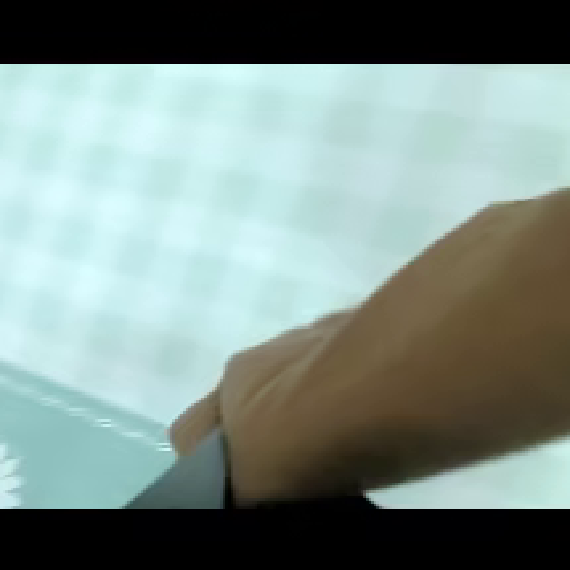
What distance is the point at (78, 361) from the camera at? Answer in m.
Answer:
~0.590 metres.
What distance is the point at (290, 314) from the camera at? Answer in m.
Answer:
~0.522 metres.
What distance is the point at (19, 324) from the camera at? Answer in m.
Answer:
~0.621 metres.
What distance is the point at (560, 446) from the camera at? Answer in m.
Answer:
~0.451 metres.
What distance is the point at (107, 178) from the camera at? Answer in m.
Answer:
~0.607 metres.
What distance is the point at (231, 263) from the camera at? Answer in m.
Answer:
~0.548 metres.
